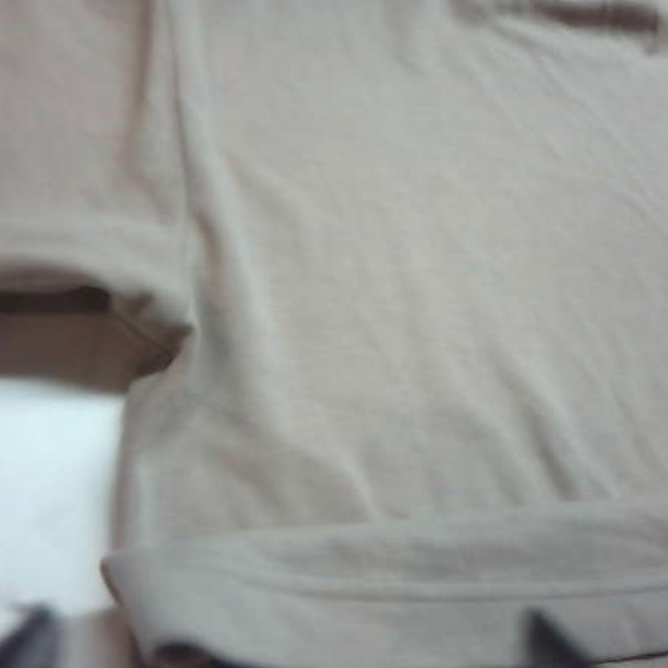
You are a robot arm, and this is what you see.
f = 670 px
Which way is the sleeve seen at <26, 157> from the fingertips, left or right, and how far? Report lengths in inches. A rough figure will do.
The sideways correction needed to align the end effector with the sleeve seen at <26, 157> is 4 inches left.
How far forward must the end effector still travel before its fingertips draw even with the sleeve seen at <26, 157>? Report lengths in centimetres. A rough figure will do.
The axial distance from the jaws to the sleeve seen at <26, 157> is 15 centimetres.
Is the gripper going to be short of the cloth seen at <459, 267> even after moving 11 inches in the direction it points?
no
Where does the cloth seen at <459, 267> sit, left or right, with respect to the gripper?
Relative to the end effector, the cloth seen at <459, 267> falls on the right.
